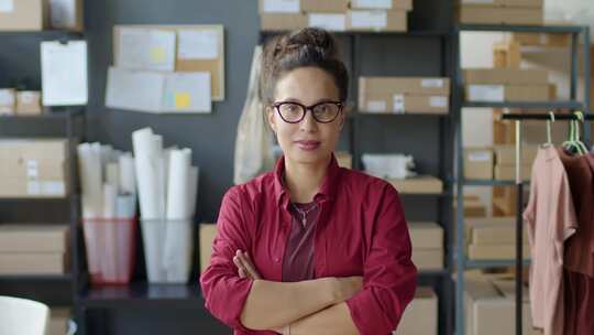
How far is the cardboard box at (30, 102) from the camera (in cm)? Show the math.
Edges: (16, 102), (41, 102)
Physical size ≈ 11.9 cm
Apparent size = 41 − 16 = 25 px
Focal length ≈ 760 px
Depth = focal length × physical size ÷ apparent size = 760 × 11.9 ÷ 25 = 361.8 cm
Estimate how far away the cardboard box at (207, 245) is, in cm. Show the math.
Edges: (202, 223), (202, 272)
Physical size ≈ 23.2 cm
Apparent size = 272 − 223 = 49 px
Depth = focal length × physical size ÷ apparent size = 760 × 23.2 ÷ 49 = 359.8 cm
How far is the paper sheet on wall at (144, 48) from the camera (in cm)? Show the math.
Edges: (113, 48), (175, 48)
Physical size ≈ 31.6 cm
Apparent size = 175 − 113 = 62 px
Depth = focal length × physical size ÷ apparent size = 760 × 31.6 ÷ 62 = 387.4 cm
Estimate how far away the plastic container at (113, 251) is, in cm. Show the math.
Edges: (109, 219), (109, 284)
Physical size ≈ 31.6 cm
Apparent size = 284 − 219 = 65 px
Depth = focal length × physical size ÷ apparent size = 760 × 31.6 ÷ 65 = 369.5 cm
